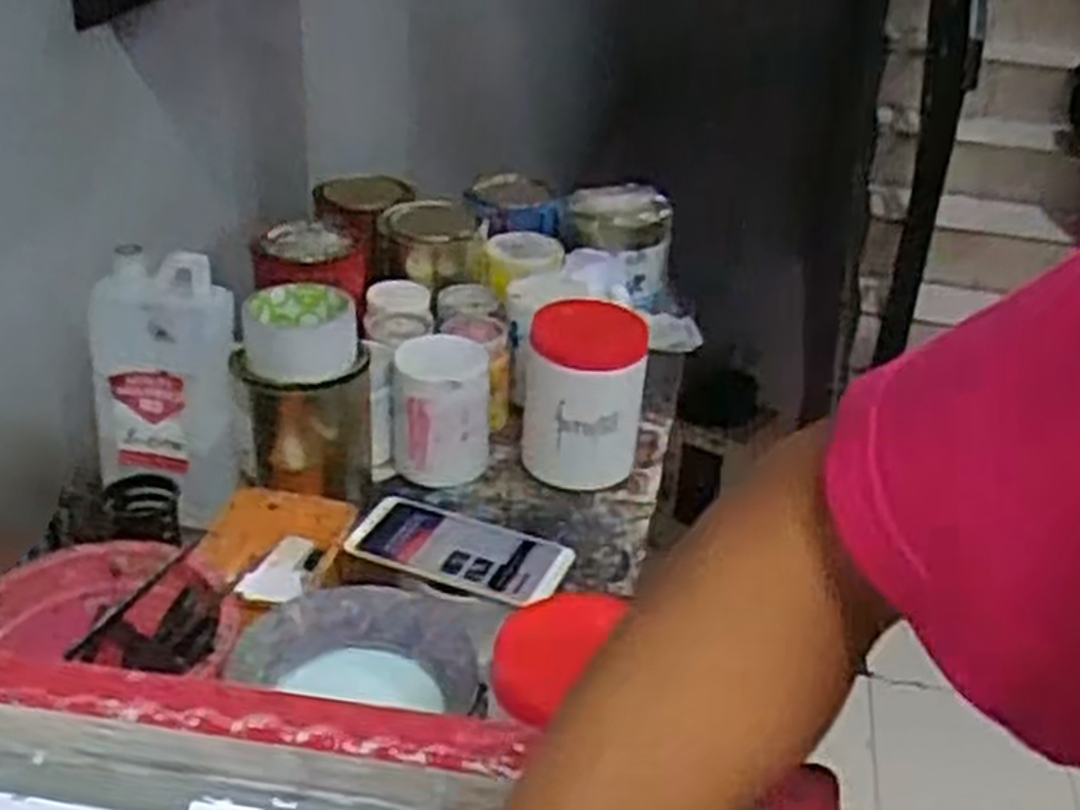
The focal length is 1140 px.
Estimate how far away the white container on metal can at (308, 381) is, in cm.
91.6
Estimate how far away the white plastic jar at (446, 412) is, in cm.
99.9
